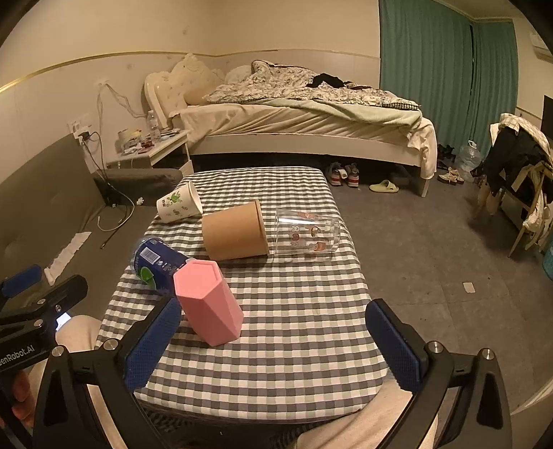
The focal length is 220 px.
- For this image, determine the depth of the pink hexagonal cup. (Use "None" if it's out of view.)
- 18.8cm
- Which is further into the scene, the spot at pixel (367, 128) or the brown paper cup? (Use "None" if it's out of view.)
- the spot at pixel (367, 128)
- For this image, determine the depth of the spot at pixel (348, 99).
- 124.9cm
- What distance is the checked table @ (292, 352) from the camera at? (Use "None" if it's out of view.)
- 22.3cm
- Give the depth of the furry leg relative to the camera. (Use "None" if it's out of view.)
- None
